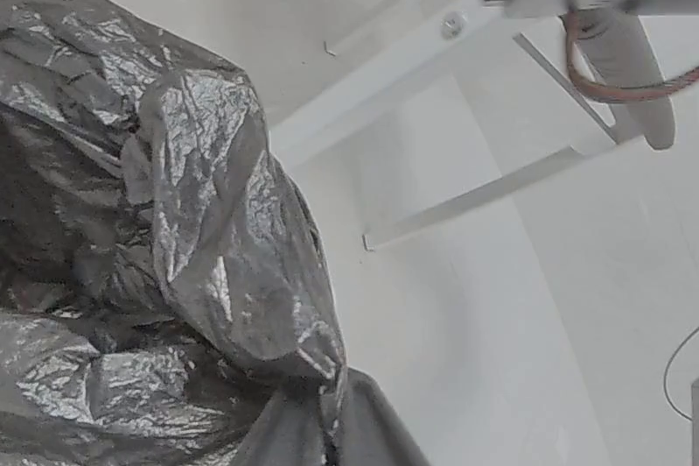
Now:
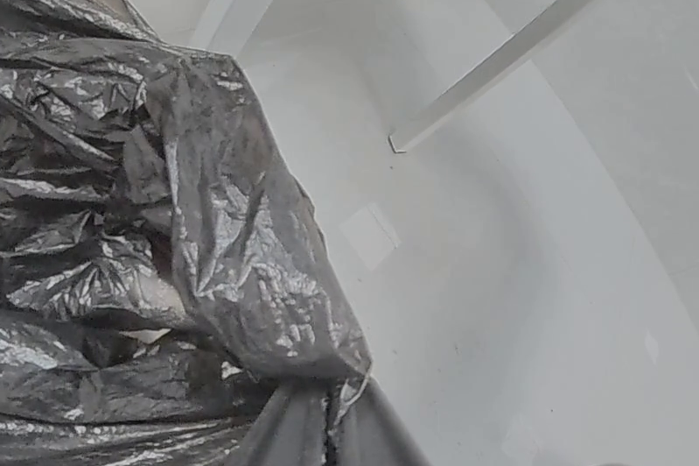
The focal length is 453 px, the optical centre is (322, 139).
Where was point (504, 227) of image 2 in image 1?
[447, 330]
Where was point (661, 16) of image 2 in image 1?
[627, 161]
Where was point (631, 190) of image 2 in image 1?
[568, 309]
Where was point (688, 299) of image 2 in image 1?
[603, 417]
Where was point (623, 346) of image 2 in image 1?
[533, 452]
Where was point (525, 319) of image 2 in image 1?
[450, 415]
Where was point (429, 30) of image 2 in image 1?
[418, 136]
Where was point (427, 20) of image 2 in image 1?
[417, 126]
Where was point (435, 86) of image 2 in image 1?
[412, 191]
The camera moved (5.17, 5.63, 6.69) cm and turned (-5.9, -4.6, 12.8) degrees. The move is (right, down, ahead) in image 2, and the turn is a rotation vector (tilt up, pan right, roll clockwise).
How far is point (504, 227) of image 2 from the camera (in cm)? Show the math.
Same point in image 1: (447, 330)
Lens distortion: too large to triangulate
Estimated depth: about 69.6 cm
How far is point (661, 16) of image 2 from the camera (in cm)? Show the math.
Same point in image 1: (627, 161)
Lens distortion: too large to triangulate
Estimated depth: about 87.1 cm
